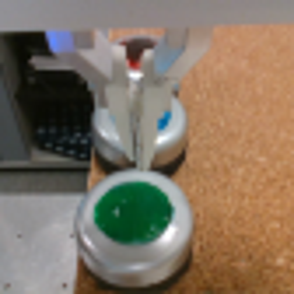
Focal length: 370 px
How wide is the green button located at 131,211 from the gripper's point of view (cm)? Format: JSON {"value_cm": 4.1}
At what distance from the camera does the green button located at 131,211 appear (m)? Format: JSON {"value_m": 0.207}
